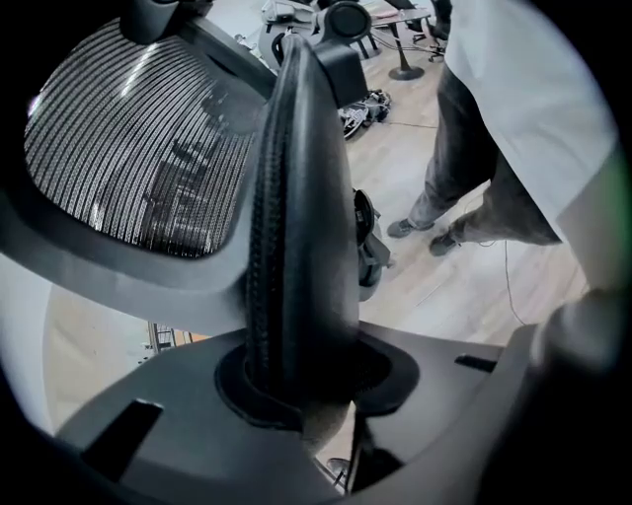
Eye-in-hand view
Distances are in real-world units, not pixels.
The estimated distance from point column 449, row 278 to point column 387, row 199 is 67cm.
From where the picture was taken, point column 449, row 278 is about 71cm away.
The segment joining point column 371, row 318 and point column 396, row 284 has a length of 28cm.
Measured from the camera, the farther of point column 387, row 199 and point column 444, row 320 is point column 387, row 199.
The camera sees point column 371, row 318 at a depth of 93cm.
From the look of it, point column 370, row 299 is 96cm from the camera.
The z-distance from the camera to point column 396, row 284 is 88cm.
